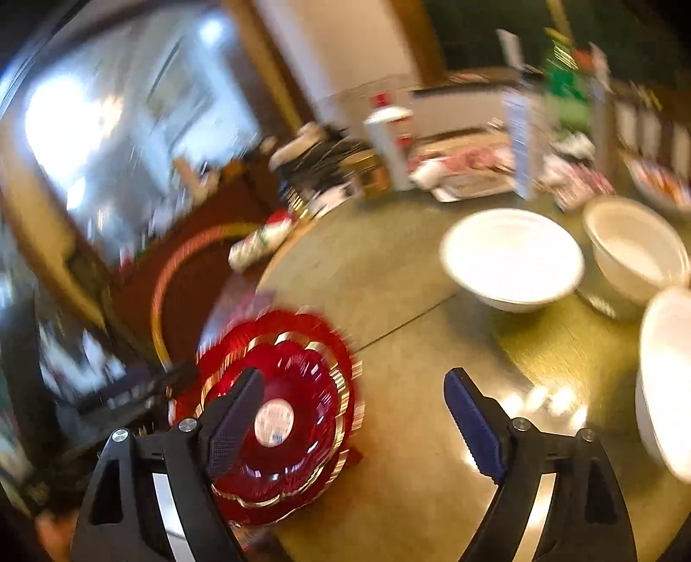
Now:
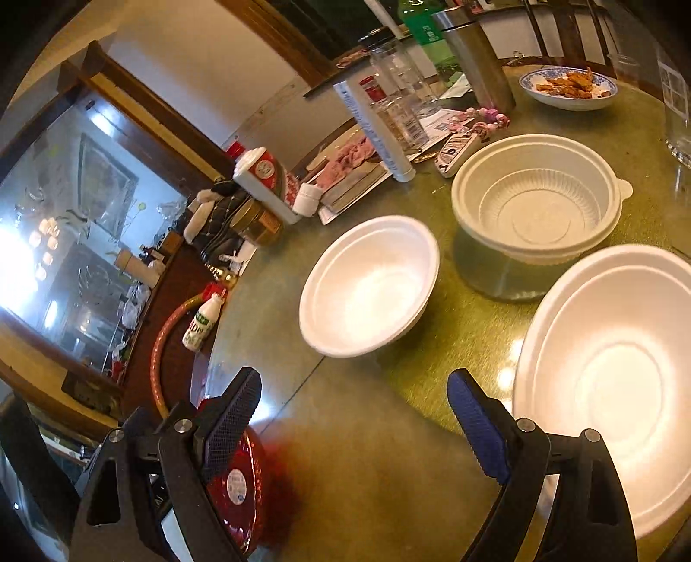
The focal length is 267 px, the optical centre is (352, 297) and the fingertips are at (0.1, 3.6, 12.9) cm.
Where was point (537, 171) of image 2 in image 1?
[639, 237]
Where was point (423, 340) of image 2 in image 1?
[536, 322]
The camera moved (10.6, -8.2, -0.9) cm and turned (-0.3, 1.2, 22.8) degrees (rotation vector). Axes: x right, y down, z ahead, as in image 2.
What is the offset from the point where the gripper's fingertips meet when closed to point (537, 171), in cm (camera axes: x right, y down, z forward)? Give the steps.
Match in image 1: (639, 237)
Lens distortion: too large to triangulate
Depth by eye ≈ 19.3 cm
Right of the camera ≈ 18.1 cm
Down from the camera ≈ -12.4 cm
From the fingertips = (right, down, depth) - fingertips = (18.1, -12.4, 19.3) - (0.1, 3.6, 12.9) = (18.0, -16.0, 6.4) cm
Between the fingers? no
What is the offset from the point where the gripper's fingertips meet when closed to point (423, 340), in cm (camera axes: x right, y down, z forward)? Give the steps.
Match in image 1: (536, 322)
Lens distortion: too large to triangulate
Depth by eye ≈ 21.8 cm
Right of the camera ≈ 6.0 cm
Down from the camera ≈ 3.6 cm
From the fingertips = (right, down, depth) - fingertips = (6.0, 3.6, 21.8) - (0.1, 3.6, 12.9) = (5.9, 0.0, 8.9) cm
Between the fingers? no
